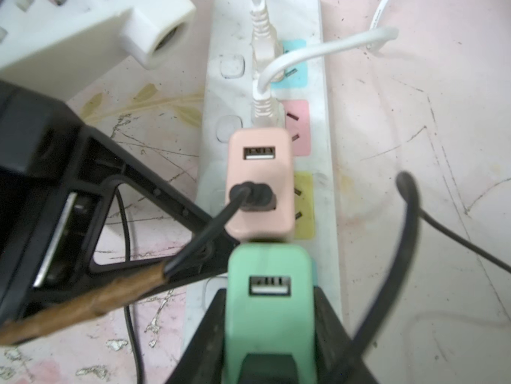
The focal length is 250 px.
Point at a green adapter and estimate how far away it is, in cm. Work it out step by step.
Location: (271, 303)
Edge pixels: (226, 314), (313, 314)
Apparent size = 313 − 226 = 87 px
True size ≈ 2.6 cm
Depth = focal length × true size ÷ apparent size = 250 × 2.6 ÷ 87 = 7.5 cm
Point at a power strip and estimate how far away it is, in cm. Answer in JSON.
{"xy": [293, 5], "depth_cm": 17.7}
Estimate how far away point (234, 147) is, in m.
0.096
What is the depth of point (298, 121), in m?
0.149
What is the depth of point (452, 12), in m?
0.199
